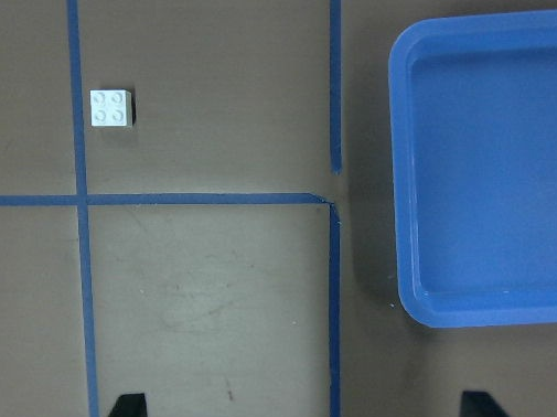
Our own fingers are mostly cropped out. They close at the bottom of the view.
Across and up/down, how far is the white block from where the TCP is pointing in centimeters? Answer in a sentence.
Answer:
I'd say 15.7cm left and 12.0cm up.
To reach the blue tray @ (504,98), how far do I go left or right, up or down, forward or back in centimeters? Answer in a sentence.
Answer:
Go 19.8cm right, 12.6cm up and 31.4cm forward.
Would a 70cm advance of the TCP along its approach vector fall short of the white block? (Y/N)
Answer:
N.
